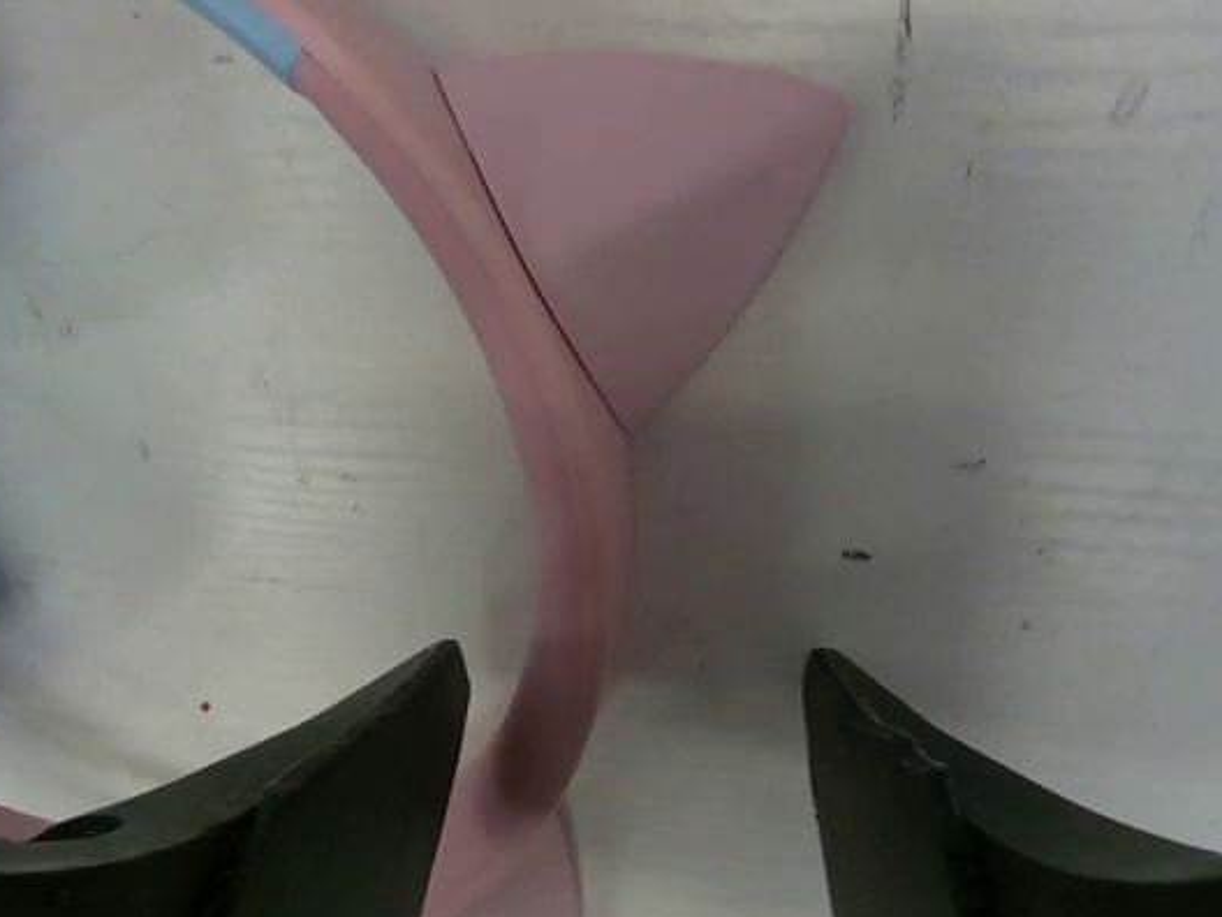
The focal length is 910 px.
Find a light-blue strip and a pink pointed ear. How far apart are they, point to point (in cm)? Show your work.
Light-blue strip: pixel (271, 45), depth ≈ 11.4 cm
Pink pointed ear: pixel (653, 179), depth ≈ 12.4 cm
Offset in the image plane ≈ 5.0 cm
Depth offset = 12.4 - 11.4 = 1.0 cm
Distance = √(offset in the image plane² + depth offset²) = √(5.0² + 1.0²) = 5.1 cm
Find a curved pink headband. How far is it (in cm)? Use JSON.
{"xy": [607, 202], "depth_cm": 12.7}
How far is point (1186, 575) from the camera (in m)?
0.13
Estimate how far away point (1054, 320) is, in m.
0.12
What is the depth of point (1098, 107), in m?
0.11
